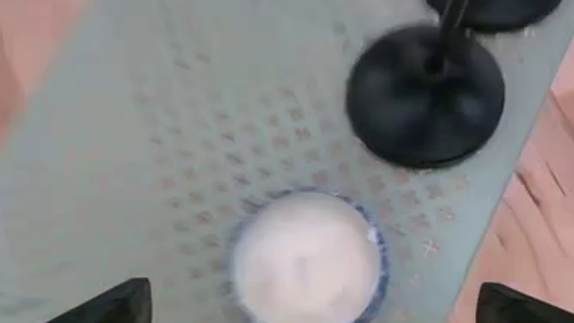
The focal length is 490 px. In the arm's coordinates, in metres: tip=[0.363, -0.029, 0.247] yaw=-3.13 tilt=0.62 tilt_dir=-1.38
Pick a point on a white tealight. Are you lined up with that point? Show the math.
White tealight: pixel (306, 267)
Spot straight below the gripper: (325, 317)
Error right in the picture ≈ -0.007 m
Error up in the picture ≈ 0.018 m
Picture right, in the arm's axes = (cos(yaw), sin(yaw)) = (cos(-3.13), sin(-3.13)) = (-1.000, -0.012)
Picture up, in the arm's axes = (-sin(yaw), cos(yaw)) = (0.012, -1.000)
Move = error right × picture right + error up × picture up = -0.007 × (-1.000, -0.012) + 0.018 × (0.012, -1.000) = (0.007, -0.018) m
Target = tip + move = (0.363, -0.029) + (0.007, -0.018) = (0.370, -0.047) m
Distance to move = √(0.007² + (-0.018)²) = 0.019 m
Lined up (within 0.02 m)? 0.019 < 0.02, so yes
